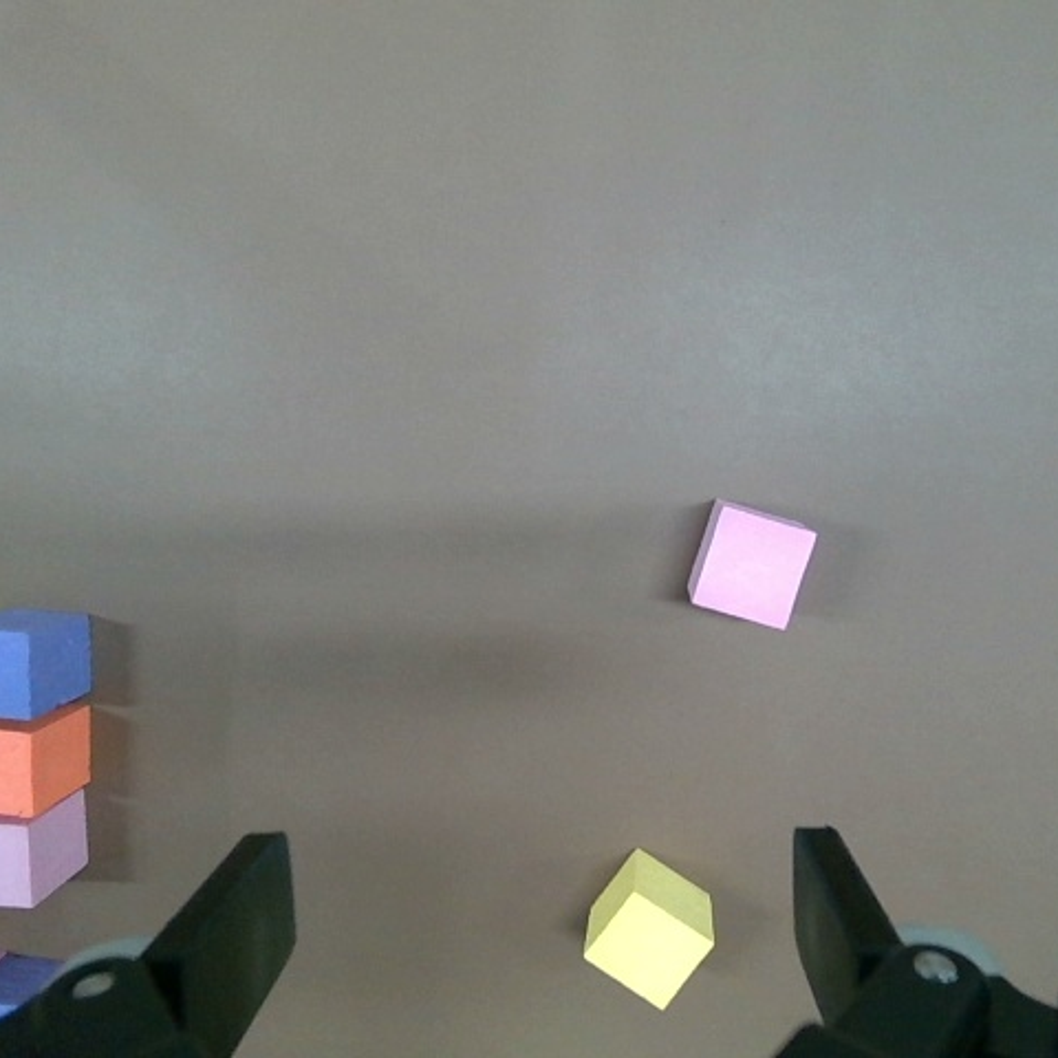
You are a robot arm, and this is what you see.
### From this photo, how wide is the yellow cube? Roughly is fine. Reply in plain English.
From the image, the width of the yellow cube is estimated at 8 cm.

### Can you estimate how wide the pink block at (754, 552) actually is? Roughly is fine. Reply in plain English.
Side to side, the width of the pink block at (754, 552) is about 6 cm.

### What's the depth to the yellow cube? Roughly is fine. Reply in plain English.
The yellow cube is at a depth of 55 cm.

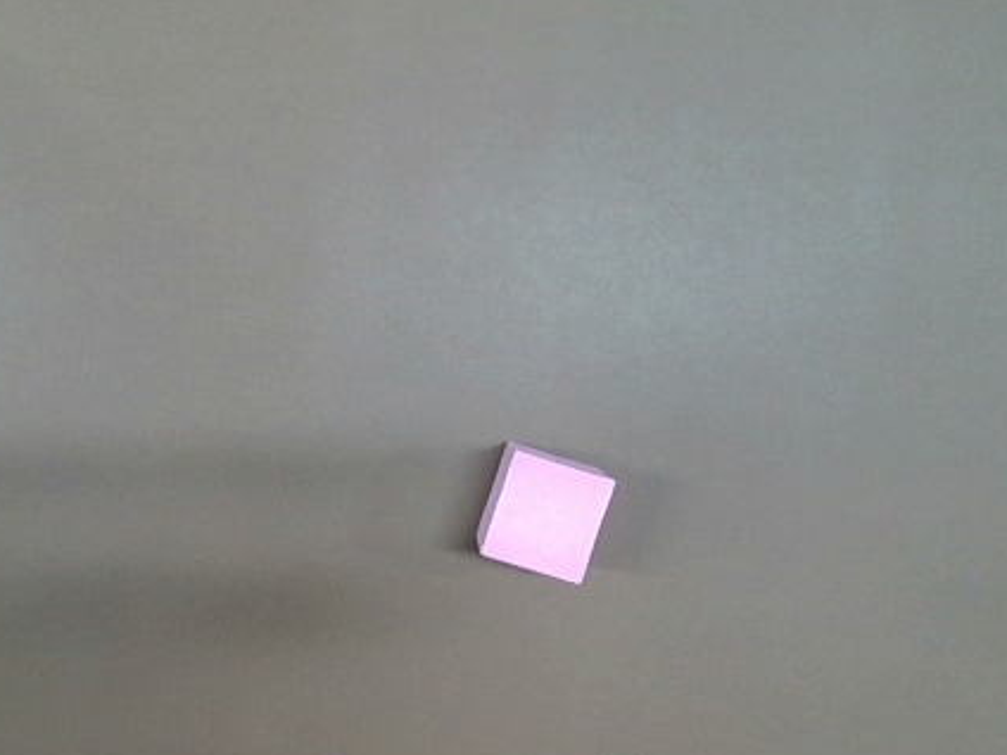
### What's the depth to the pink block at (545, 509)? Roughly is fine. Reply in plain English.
The pink block at (545, 509) is at a depth of 51 cm.

